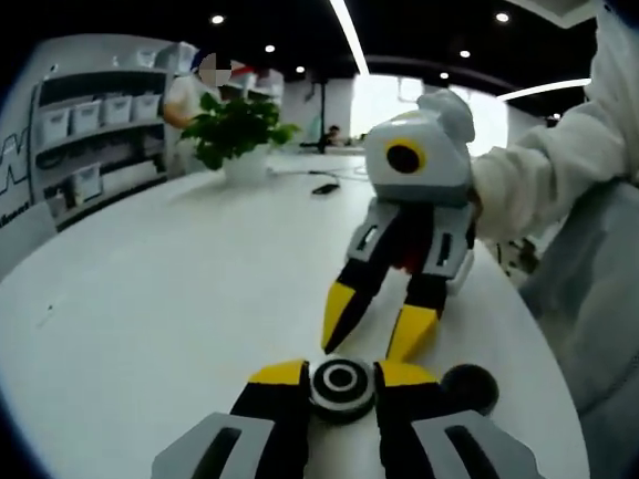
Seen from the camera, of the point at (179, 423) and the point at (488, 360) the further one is the point at (488, 360).
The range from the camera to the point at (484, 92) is 357.5 cm.
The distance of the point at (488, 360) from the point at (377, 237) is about 13.6 cm.
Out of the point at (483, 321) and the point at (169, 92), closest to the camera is the point at (483, 321).
